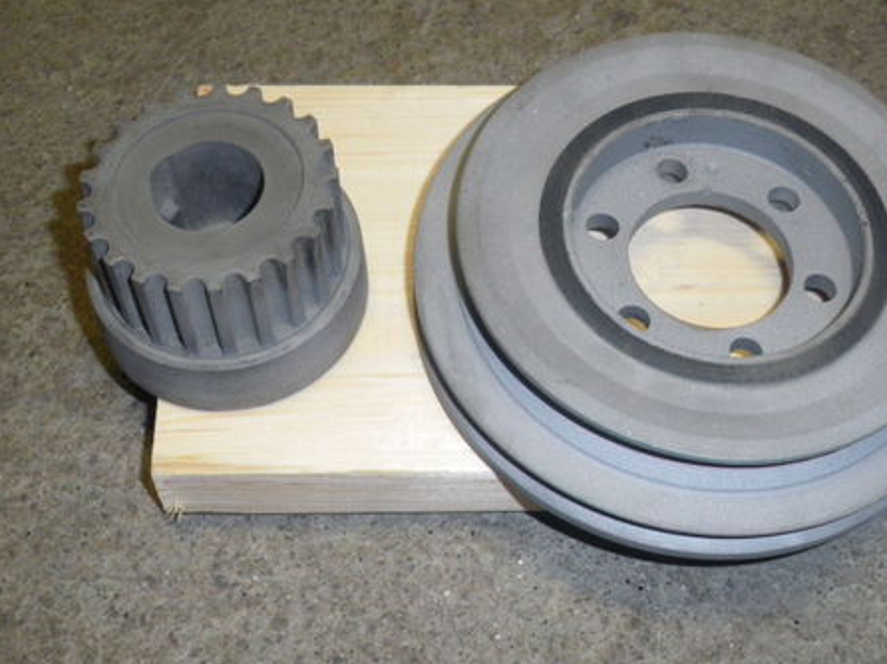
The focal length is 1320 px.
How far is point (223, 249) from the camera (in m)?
0.32
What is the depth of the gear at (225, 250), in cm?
34.9
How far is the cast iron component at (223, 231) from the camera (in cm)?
34.9
